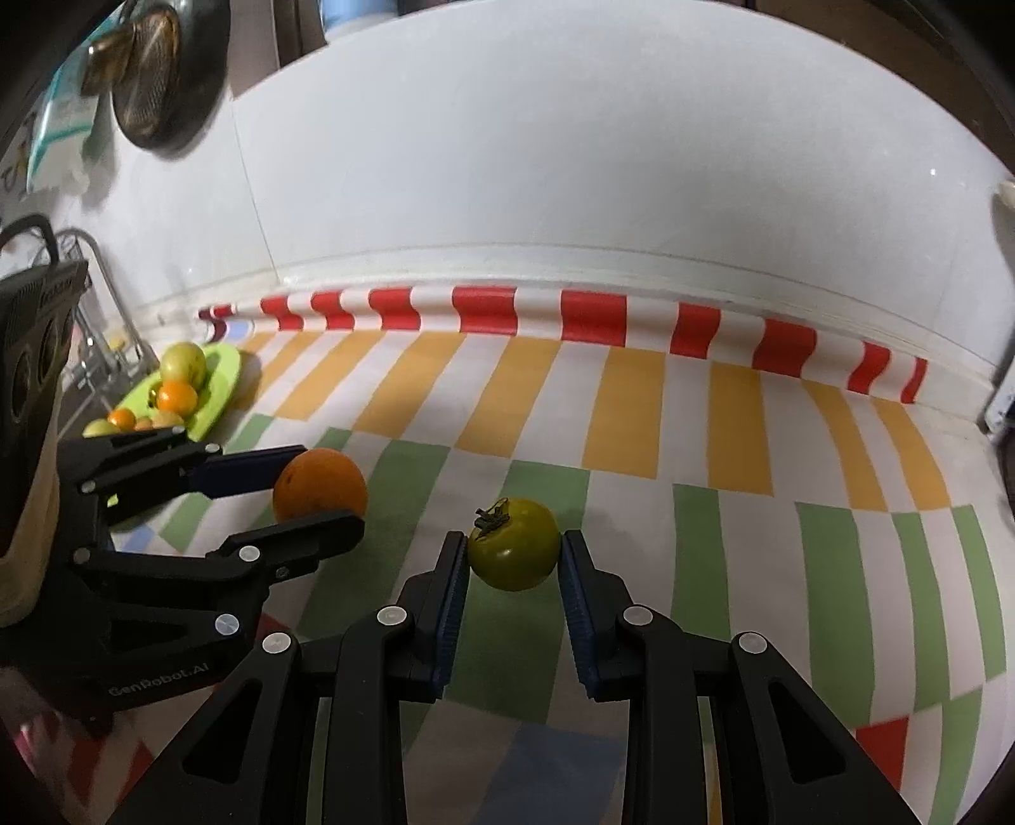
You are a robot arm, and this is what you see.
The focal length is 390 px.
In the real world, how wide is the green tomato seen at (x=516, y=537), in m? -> 0.027 m
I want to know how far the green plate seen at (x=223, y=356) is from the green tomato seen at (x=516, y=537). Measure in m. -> 0.332 m
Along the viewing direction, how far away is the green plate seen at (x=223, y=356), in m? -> 0.279 m
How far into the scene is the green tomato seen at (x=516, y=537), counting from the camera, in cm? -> 10.5 cm
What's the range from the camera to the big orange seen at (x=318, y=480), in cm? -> 13.7 cm
